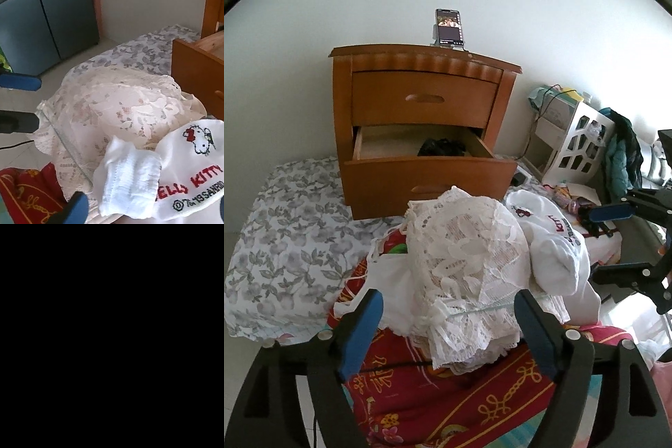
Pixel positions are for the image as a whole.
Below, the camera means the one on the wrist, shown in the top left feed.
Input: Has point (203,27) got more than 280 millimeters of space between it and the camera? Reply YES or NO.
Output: YES
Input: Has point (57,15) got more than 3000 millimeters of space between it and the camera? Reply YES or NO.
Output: NO
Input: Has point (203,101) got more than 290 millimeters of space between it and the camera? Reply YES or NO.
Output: YES
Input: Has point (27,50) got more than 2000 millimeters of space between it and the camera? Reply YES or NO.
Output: NO
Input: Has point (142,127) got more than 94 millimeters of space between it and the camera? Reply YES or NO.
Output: YES
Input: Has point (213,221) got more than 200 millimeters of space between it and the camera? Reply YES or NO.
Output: NO
